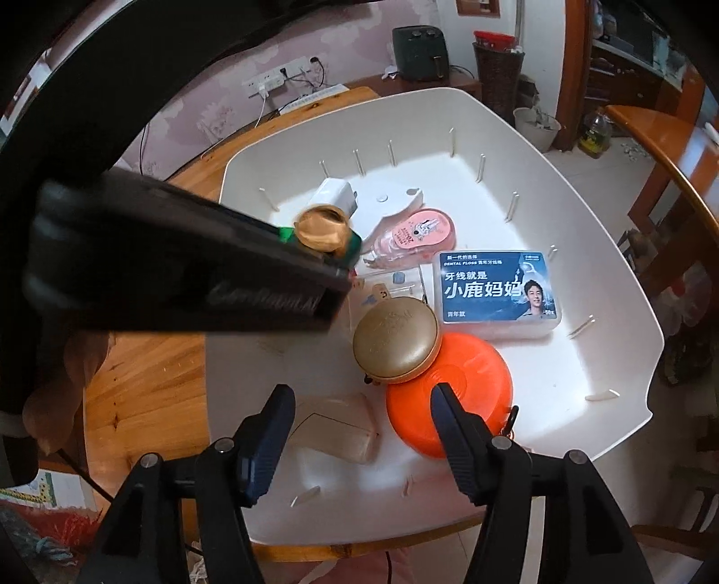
(1) Report the depth value at the point at (401,338). Answer in cm.
Solution: 14.5 centimetres
(2) Is the blue floss box seen at (494,288) more remote from the camera than the white pegged tray seen at (450,97)?
Solution: no
(3) How far back from the lens is the point at (383,498)? Answer in cm.
Solution: 14.0 centimetres
